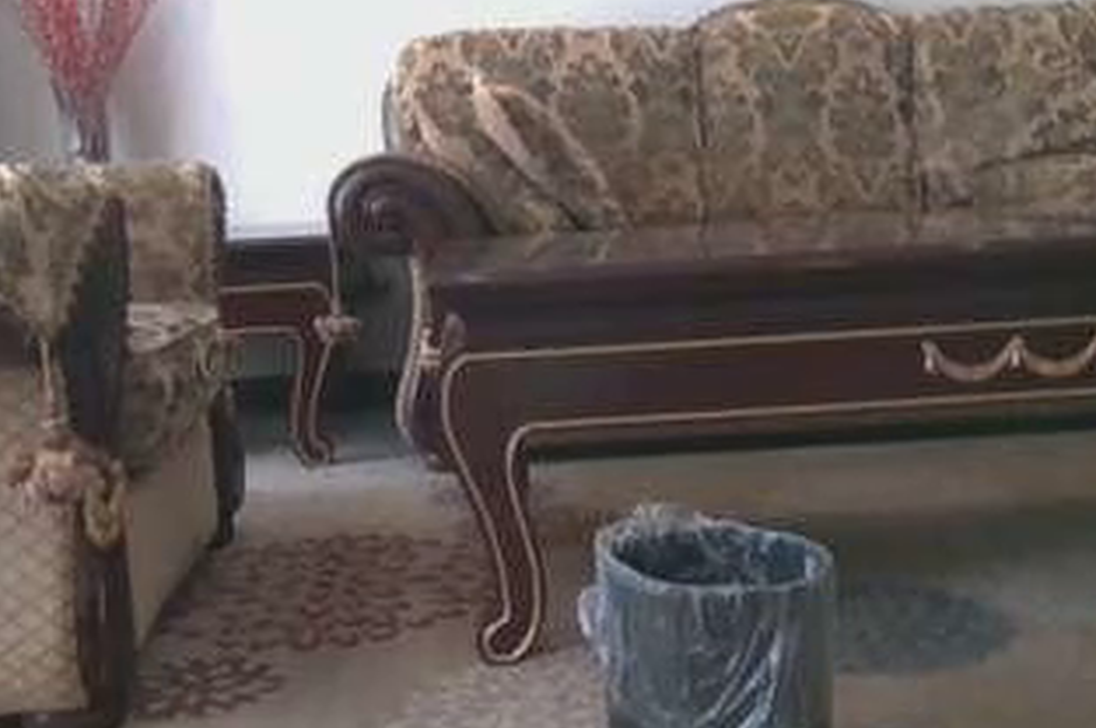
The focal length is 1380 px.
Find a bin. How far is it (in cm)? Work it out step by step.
Position in the image: (716, 684)
Edges: (604, 684), (831, 684)
Apparent size = 831 − 604 = 227 px
True size ≈ 20.5 cm
Depth = focal length × true size ÷ apparent size = 1380 × 20.5 ÷ 227 = 124.6 cm
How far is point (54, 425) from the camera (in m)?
1.399
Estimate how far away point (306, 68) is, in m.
3.607
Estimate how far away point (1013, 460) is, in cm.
270.5
